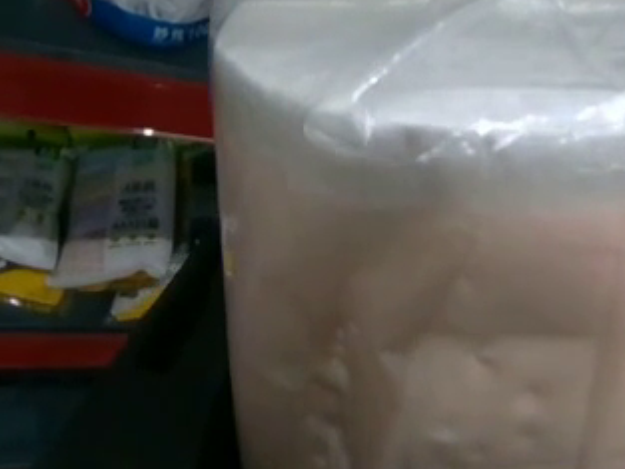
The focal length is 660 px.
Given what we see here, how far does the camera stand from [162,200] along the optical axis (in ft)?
2.538

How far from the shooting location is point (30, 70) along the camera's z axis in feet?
1.332

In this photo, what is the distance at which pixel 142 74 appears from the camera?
16.48 inches

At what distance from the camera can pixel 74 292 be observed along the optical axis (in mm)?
769

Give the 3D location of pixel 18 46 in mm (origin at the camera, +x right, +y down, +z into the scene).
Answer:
(-163, -107, 402)

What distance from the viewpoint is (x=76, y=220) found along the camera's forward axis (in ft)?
2.562

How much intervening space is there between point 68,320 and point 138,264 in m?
0.096

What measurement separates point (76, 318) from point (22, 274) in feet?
0.232

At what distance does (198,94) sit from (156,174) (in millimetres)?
378

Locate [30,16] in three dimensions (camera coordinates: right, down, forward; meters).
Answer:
(-0.163, -0.129, 0.416)

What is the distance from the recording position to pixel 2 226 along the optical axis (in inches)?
29.37

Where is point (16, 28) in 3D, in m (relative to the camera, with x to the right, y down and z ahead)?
(-0.167, -0.119, 0.408)

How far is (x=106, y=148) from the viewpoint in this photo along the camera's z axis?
808 mm

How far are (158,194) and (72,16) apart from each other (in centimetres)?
36.4

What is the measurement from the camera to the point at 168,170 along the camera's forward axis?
796mm

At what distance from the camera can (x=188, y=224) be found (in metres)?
0.765
